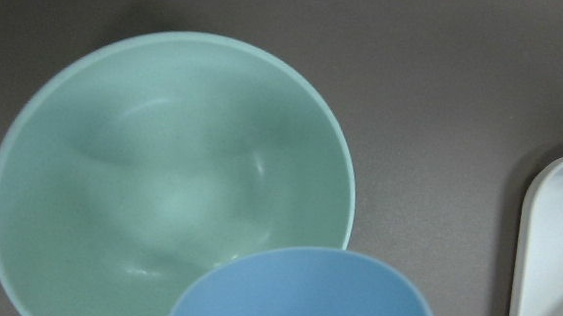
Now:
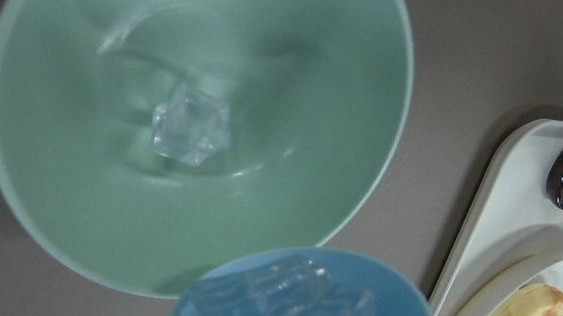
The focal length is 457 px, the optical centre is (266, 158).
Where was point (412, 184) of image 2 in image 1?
[437, 247]
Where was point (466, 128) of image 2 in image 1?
[479, 181]
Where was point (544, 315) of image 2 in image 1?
out of view
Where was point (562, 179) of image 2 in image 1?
out of view
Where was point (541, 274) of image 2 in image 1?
out of view
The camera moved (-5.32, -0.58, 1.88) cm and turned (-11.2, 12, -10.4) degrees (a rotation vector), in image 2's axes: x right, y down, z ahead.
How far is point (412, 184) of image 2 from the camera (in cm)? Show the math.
In image 1: (437, 247)
Lens distortion: small
With the camera's turn undone = (437, 247) rotated by (11.2, -12, 10.4) degrees = (323, 173)
Parallax in x = 323 - 412 = -89 px
Pixels from centre = 323 - 266 = 57 px
Depth = (focal length * move right - pixels from centre * move ahead) / parallax = (457 * (-5.32) - 57 * 1.88) / (-89) = (-2431.24 - 107.16) / (-89) = -2538.4 / (-89) = 28.5 cm
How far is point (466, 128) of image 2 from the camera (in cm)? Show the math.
In image 1: (479, 181)
Lens distortion: small
With the camera's turn undone = (479, 181) rotated by (11.2, -12, 10.4) degrees = (373, 120)
Parallax in x = 373 - 466 = -93 px
Pixels from centre = 373 - 266 = 107 px
Depth = (focal length * move right - pixels from centre * move ahead) / parallax = (457 * (-5.32) - 107 * 1.88) / (-93) = (-2431.24 - 201.16) / (-93) = -2632.4 / (-93) = 28.3 cm
